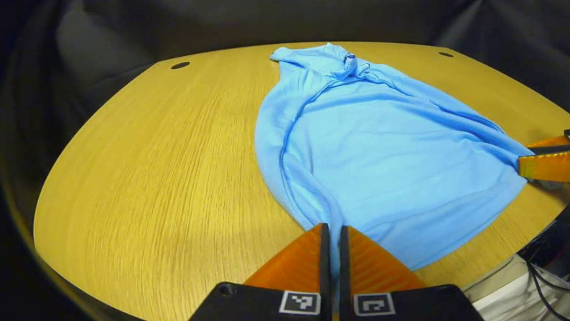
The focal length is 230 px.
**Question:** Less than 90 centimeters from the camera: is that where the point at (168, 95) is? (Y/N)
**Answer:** Y.

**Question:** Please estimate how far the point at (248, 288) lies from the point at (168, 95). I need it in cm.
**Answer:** roughly 40.3 centimeters

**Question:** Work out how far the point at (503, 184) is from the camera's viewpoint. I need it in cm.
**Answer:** The camera is 14.4 centimeters from the point at (503, 184).

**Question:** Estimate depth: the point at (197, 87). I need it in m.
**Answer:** The point at (197, 87) sits about 0.380 meters away.

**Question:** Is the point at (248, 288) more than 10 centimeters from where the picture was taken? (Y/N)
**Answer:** N.

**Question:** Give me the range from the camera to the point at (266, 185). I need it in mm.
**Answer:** Maybe 192 millimeters.

